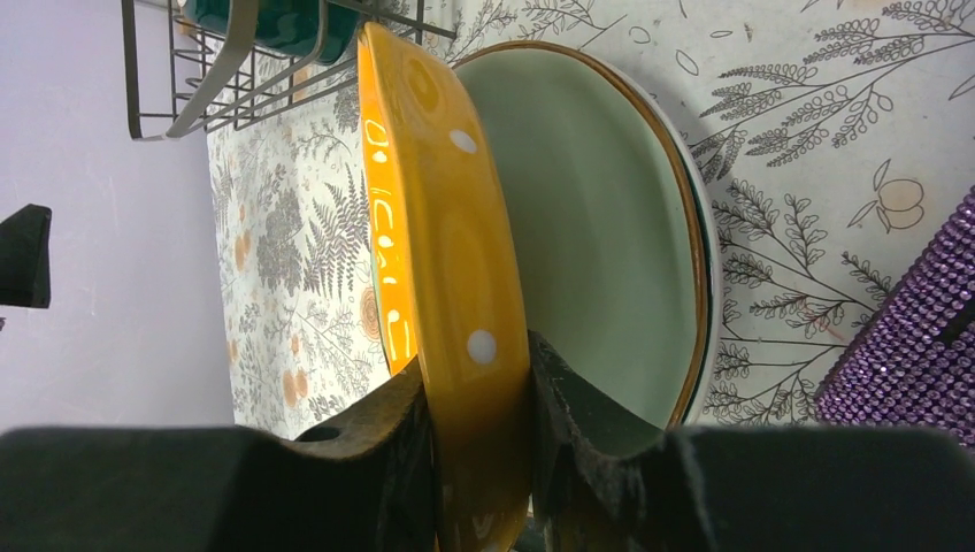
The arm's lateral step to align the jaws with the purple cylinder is 9.0 cm to the right.
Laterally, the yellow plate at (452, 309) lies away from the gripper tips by 0.7 cm to the left.
